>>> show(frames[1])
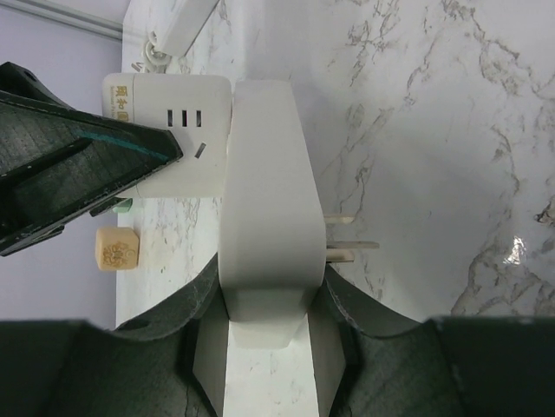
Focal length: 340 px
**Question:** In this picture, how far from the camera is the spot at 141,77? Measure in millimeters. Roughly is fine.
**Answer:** ~151 millimetres

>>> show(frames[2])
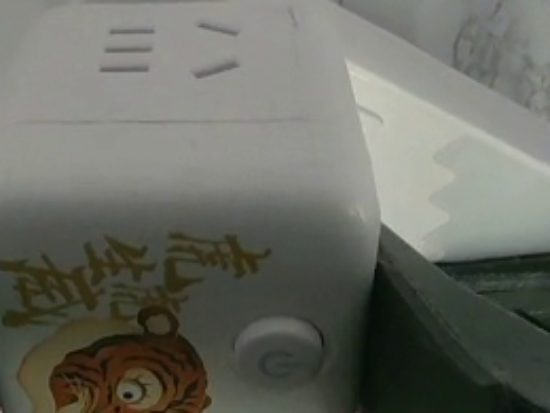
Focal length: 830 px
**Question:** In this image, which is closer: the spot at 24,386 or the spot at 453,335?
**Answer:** the spot at 453,335

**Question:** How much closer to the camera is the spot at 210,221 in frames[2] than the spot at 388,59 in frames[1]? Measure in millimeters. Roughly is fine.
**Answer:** 49 millimetres

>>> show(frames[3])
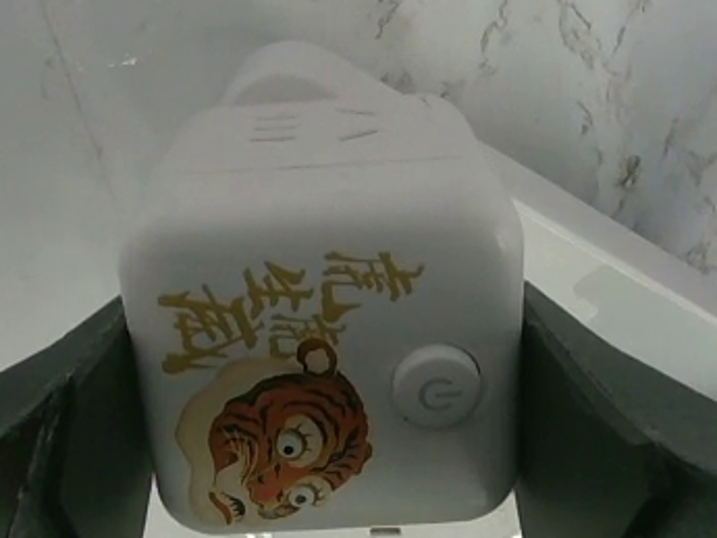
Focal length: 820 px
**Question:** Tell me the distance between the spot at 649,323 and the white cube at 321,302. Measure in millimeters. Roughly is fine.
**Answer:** ~100 millimetres

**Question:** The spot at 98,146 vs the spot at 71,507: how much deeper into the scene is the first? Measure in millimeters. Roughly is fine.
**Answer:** ~90 millimetres

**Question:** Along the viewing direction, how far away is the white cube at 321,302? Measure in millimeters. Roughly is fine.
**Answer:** ~111 millimetres

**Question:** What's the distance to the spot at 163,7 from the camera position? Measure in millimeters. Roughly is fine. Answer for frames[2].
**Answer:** ~142 millimetres

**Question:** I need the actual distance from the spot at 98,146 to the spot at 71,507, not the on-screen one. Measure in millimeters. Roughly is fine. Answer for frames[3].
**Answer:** ~109 millimetres

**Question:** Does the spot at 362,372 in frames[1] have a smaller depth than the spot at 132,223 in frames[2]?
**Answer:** yes

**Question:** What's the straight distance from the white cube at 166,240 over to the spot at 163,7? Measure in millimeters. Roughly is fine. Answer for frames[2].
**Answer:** ~53 millimetres

